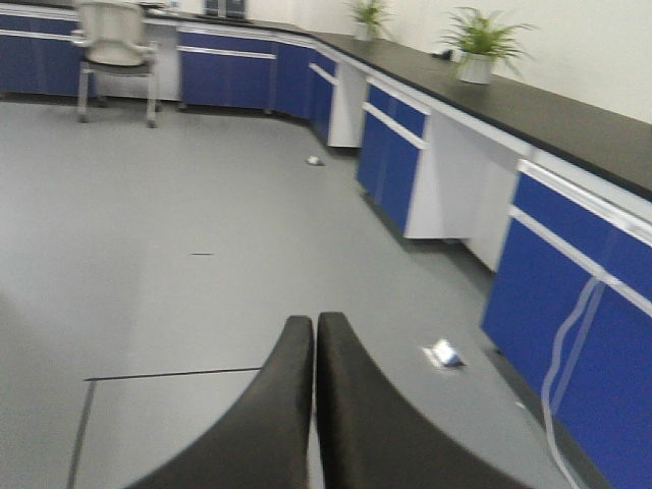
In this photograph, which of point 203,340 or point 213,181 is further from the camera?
point 213,181

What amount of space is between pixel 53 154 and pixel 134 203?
0.942 meters

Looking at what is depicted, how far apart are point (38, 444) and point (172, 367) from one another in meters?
0.388

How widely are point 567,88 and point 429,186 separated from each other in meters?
0.717

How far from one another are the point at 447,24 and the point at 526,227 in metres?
2.264

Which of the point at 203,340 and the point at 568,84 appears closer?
the point at 203,340

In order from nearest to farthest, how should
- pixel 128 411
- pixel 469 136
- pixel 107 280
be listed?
pixel 128 411, pixel 107 280, pixel 469 136

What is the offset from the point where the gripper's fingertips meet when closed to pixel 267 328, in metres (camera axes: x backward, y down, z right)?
(-1.541, 0.324, -0.155)

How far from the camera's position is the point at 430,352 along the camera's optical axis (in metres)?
1.646

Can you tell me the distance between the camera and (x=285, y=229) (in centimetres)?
243.0

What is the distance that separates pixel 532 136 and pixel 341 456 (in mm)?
1531

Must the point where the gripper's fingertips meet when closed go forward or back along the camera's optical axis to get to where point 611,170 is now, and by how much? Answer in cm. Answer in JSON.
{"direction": "forward", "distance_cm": 106.3}

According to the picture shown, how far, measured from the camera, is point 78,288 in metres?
1.826

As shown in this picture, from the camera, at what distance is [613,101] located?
1.943 metres

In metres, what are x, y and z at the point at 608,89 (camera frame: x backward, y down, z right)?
(-1.970, -0.517, 1.147)

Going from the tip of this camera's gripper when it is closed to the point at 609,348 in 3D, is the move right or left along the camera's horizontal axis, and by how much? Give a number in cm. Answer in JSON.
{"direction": "right", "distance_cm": 69.8}

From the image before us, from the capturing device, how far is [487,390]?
152.2 cm

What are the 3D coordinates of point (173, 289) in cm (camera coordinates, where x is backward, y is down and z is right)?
(-186.6, 25.3, -52.1)

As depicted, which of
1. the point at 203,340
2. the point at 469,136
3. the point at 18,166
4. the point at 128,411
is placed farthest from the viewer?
the point at 18,166

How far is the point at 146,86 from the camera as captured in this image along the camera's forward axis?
4.481m

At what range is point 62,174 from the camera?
281.0 cm

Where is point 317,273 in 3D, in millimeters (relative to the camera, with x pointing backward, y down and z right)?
(-2038, 211, 13)

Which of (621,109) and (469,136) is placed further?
(469,136)

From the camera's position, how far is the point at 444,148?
7.134 ft

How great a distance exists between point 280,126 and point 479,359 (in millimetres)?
2976

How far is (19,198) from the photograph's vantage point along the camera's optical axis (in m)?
2.474

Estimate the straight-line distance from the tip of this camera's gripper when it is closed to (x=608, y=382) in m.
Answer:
1.333
